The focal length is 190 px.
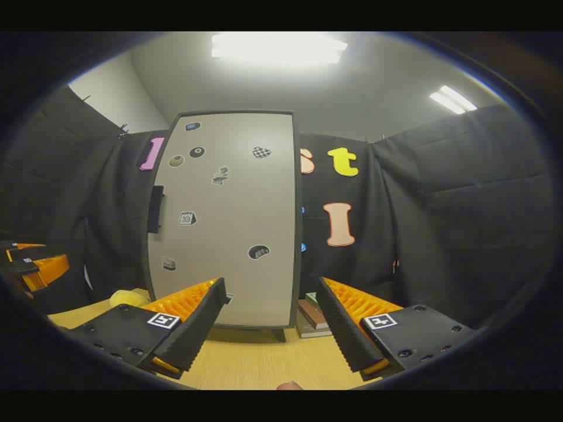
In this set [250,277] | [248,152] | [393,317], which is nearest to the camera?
[393,317]

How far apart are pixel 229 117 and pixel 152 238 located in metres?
0.421

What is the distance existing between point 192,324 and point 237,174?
1.251 feet

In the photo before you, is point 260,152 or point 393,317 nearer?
point 393,317

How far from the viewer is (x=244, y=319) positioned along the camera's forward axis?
0.330m

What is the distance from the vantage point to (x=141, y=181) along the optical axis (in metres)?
0.645

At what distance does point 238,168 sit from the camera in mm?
420

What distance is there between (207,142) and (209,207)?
202 mm

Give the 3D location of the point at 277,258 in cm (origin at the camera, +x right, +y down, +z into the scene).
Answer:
(-0.7, 11.1, 37.1)

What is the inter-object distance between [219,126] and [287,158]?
8.70 inches

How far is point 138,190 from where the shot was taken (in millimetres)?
635

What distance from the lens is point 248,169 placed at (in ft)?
1.383

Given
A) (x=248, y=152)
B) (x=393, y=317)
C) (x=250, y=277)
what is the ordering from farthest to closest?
(x=248, y=152) > (x=250, y=277) > (x=393, y=317)

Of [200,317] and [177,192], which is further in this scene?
[177,192]

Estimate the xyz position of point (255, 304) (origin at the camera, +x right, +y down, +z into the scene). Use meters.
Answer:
(-0.052, 0.220, 0.342)

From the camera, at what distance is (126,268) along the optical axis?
53.4 cm

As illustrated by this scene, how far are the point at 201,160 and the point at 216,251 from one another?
0.815 ft

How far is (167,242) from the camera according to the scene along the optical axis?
0.352 metres

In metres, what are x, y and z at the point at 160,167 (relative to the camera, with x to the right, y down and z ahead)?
(-0.305, -0.127, 0.393)

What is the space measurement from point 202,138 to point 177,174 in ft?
0.434

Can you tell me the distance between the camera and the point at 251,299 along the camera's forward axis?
0.345m

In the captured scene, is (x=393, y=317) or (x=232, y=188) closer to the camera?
(x=393, y=317)

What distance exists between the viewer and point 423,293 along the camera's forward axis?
25.13 inches
